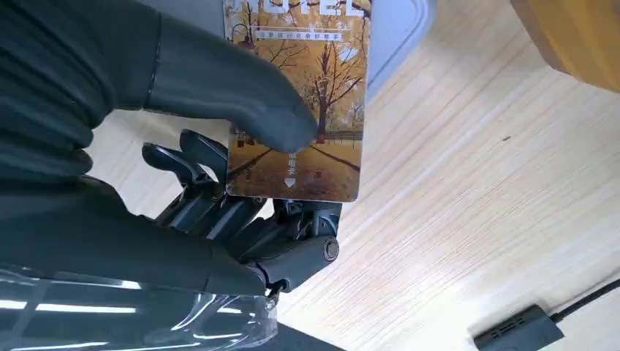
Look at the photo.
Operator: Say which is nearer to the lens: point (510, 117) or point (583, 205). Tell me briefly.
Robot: I'd say point (510, 117).
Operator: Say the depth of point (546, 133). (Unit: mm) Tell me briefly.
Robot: 187 mm, roughly.
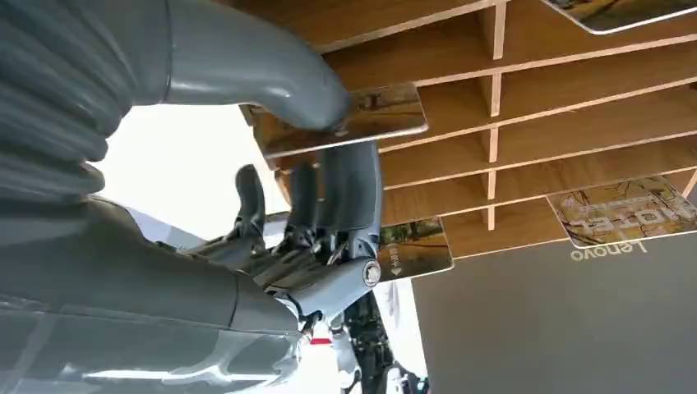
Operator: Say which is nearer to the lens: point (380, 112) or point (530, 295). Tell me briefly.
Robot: I'd say point (380, 112).
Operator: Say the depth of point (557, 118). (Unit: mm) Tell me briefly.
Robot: 170 mm, roughly.
